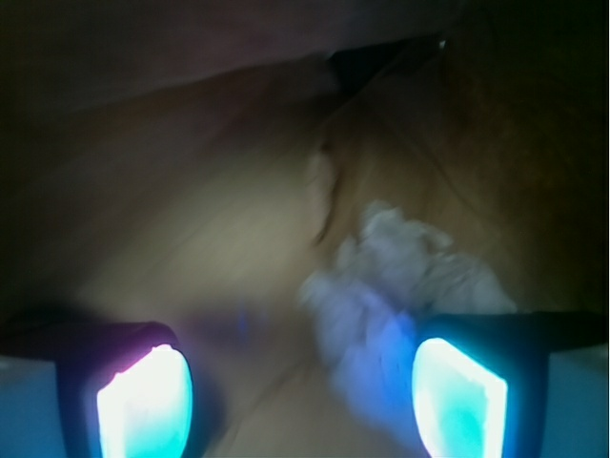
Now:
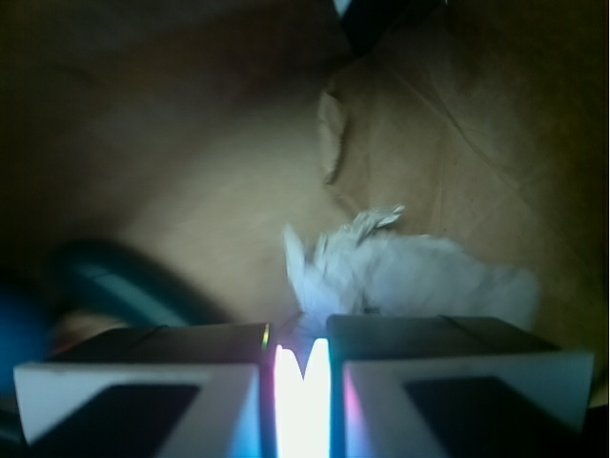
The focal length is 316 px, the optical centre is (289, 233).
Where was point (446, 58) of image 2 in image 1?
[437, 108]
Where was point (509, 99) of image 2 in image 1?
[497, 152]
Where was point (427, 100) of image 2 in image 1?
[415, 148]
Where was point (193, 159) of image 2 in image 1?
[167, 206]
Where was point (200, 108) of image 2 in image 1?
[176, 152]
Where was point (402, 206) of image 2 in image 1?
moved
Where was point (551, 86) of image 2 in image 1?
[540, 143]
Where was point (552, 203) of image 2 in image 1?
[531, 251]
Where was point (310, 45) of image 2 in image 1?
[296, 84]
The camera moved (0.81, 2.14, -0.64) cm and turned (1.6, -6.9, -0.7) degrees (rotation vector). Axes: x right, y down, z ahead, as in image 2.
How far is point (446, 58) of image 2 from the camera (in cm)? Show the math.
Match in image 1: (437, 108)
Lens distortion: too large to triangulate
Estimated depth ≈ 10.3 cm
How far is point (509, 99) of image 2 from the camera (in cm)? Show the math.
Match in image 1: (497, 152)
Lens distortion: too large to triangulate
Estimated depth ≈ 10.1 cm
